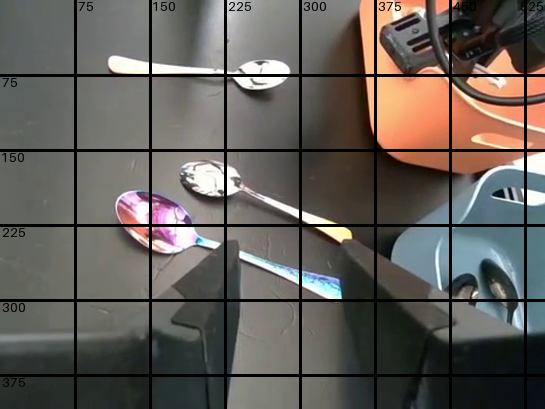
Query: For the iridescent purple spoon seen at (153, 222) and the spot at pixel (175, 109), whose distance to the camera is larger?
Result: spot at pixel (175, 109)
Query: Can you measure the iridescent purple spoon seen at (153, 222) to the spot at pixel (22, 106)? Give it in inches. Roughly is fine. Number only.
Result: 6
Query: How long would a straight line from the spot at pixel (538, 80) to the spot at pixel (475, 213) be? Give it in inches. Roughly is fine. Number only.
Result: 7
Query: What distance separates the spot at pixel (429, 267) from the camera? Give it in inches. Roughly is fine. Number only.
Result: 11
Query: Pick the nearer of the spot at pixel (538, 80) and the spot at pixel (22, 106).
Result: spot at pixel (22, 106)
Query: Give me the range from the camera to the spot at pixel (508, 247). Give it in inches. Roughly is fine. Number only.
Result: 15
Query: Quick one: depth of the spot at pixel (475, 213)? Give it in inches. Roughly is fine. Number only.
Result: 13
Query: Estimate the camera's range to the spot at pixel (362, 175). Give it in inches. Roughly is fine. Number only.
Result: 15
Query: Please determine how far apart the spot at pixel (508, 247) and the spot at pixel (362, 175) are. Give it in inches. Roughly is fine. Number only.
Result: 7
